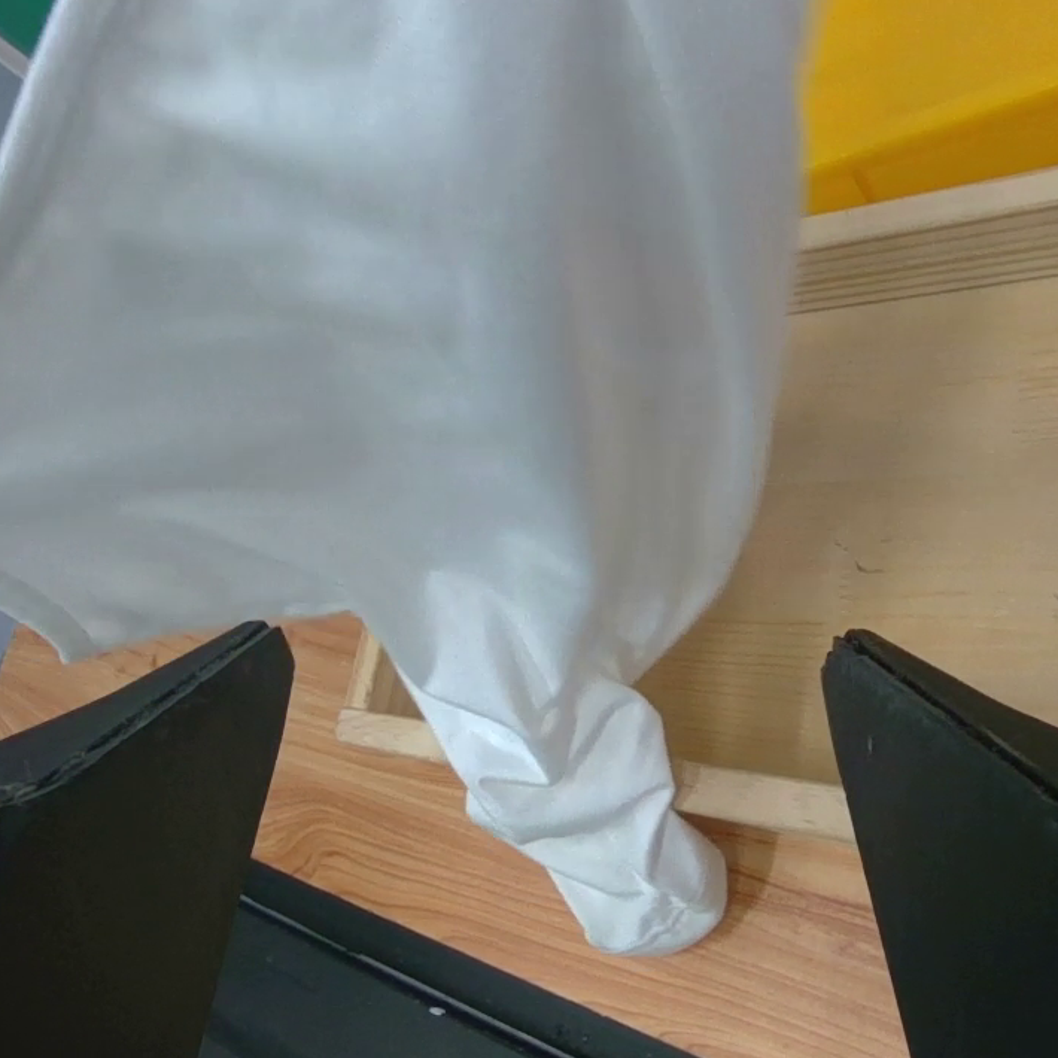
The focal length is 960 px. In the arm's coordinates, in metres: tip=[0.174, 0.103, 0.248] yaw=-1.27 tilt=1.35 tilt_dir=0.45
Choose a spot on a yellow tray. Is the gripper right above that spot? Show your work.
Yellow tray: at (1051, 108)
Where the gripper would land: (937, 808)
Gap right in the image ≈ 0.090 m
Gap up in the image ≈ 0.236 m
Image right, in the arm's axes = (cos(yaw), sin(yaw)) = (cos(-1.27), sin(-1.27)) = (0.296, -0.955)
Image up, in the arm's axes = (-sin(yaw), cos(yaw)) = (0.955, 0.296)
Move = gap right * image right + gap up * image up = 0.090 * (0.296, -0.955) + 0.236 * (0.955, 0.296) = (0.252, -0.016) m
New position = tip + move = (0.174, 0.103) + (0.252, -0.016) = (0.426, 0.087) m
Distance to move = sqrt(0.252^2 + (-0.016)^2) = 0.253 m
Lined up (within 0.02 m)? 0.253 >= 0.02, so no
